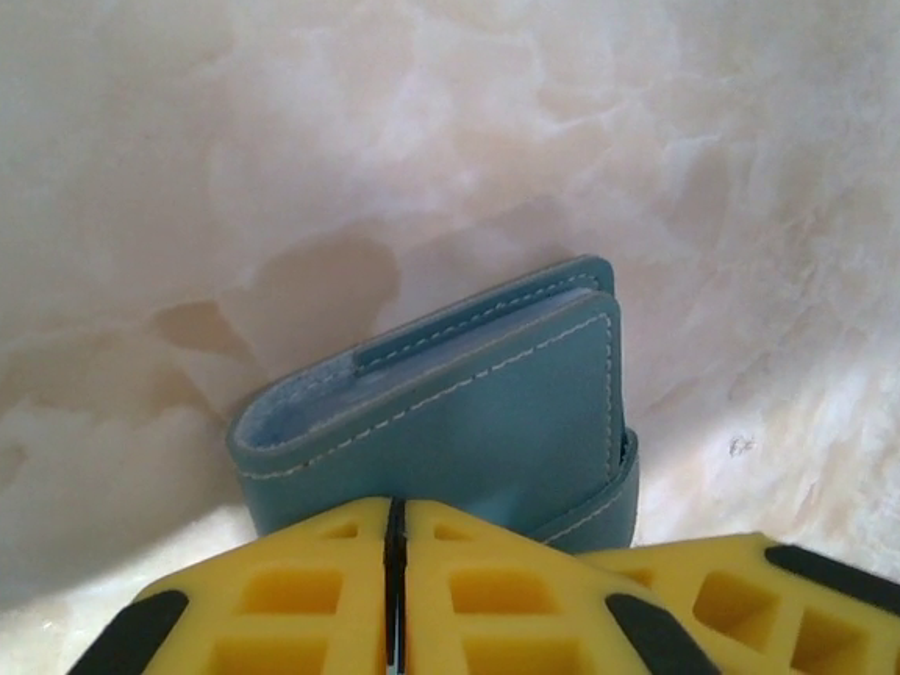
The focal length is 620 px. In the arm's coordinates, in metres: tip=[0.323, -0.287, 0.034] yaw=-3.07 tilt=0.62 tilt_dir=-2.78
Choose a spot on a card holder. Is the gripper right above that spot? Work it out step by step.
Card holder: pixel (483, 408)
Spot straight below the gripper: (335, 473)
Error right in the picture ≈ 0.016 m
Error up in the picture ≈ 0.017 m
Picture right, in the arm's axes = (cos(yaw), sin(yaw)) = (cos(-3.07), sin(-3.07)) = (-0.997, -0.072)
Picture up, in the arm's axes = (-sin(yaw), cos(yaw)) = (0.072, -0.997)
Move = error right · picture right + error up · picture up = 0.016 · (-0.997, -0.072) + 0.017 · (0.072, -0.997) = (-0.015, -0.018) m
Target = tip + move = (0.323, -0.287) + (-0.015, -0.018) = (0.308, -0.305) m
Length of the move = √((-0.015)² + (-0.018)²) = 0.023 m
Lined up (within 0.02 m)? 0.023 ≥ 0.02, so no
